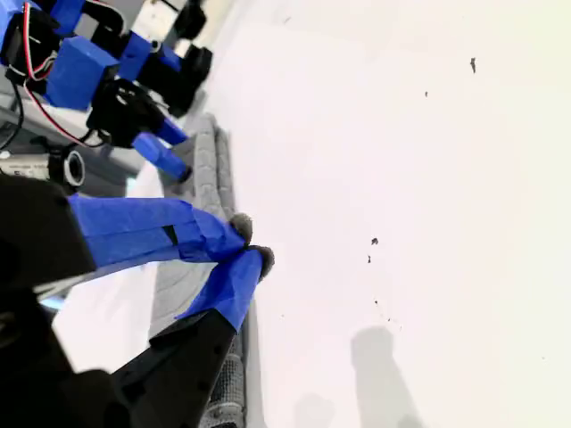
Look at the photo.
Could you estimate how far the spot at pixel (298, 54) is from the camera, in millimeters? roughly 328 millimeters
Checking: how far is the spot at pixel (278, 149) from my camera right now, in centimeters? roughly 28.5 centimeters
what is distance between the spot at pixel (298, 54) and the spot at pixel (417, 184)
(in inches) roughly 8.0 inches
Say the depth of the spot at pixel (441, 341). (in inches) roughly 5.3 inches
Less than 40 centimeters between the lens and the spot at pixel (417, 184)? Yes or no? yes
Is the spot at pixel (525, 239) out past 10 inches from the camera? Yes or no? no
